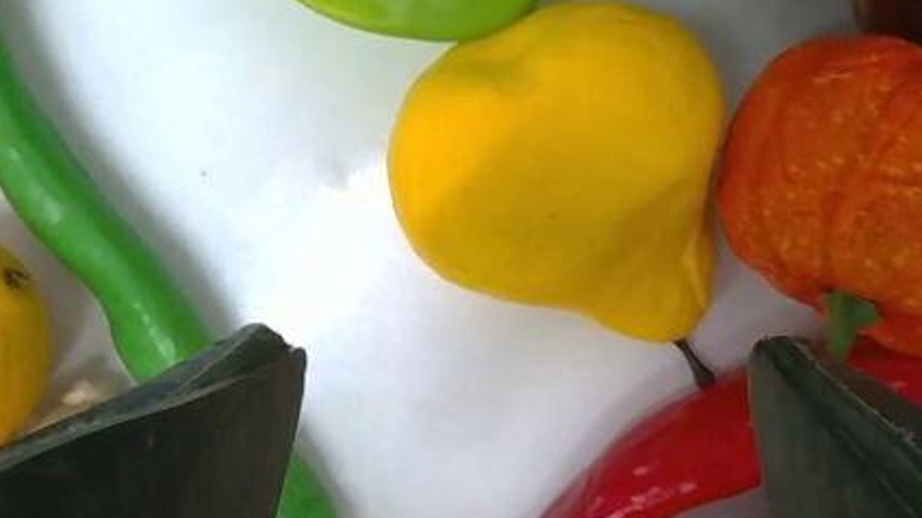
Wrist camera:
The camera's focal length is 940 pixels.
Prompt: Farther one, the bumpy orange fruit or the white tub?
Response: white tub

Prompt: need width of the smooth yellow pear
(Unit: cm) Digits only.
Response: 6.8

Prompt: Let me know the depth of the smooth yellow pear. (Unit: cm) Digits only.
Response: 18.7

